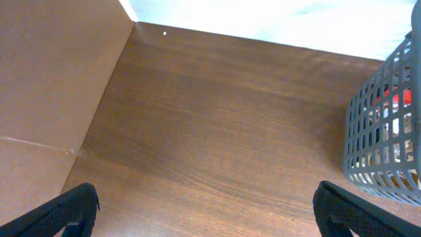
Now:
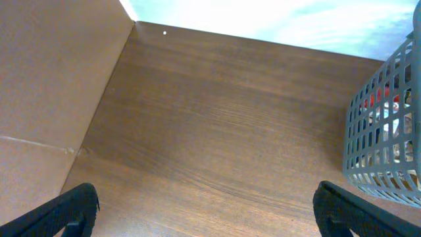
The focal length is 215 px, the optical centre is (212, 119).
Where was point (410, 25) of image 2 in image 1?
[409, 25]
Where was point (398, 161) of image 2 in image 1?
[399, 161]
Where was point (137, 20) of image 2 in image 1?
[137, 21]
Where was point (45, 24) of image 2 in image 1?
[45, 25]
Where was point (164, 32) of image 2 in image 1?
[164, 33]
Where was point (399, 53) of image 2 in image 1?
[398, 53]
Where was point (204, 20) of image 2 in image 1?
[204, 21]
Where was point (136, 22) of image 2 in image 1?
[136, 22]
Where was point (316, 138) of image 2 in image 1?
[316, 138]
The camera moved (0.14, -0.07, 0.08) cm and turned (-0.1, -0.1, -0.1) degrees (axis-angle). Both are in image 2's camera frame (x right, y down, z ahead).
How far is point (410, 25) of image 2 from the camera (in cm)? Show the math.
Same point in image 1: (409, 25)
Lens distortion: small
Corrected for the turn = (409, 25) rotated by (0.1, 0.1, 0.1) degrees = (410, 25)
Disparity in x = 410 - 410 = 0 px, too small to triangulate
Depth ≈ 42.6 cm
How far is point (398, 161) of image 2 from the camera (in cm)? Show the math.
Same point in image 1: (399, 161)
Lens distortion: small
Corrected for the turn = (399, 161) rotated by (0.1, 0.1, 0.1) degrees = (400, 161)
Disparity in x = 400 - 398 = 2 px, too small to triangulate
Depth ≈ 26.9 cm
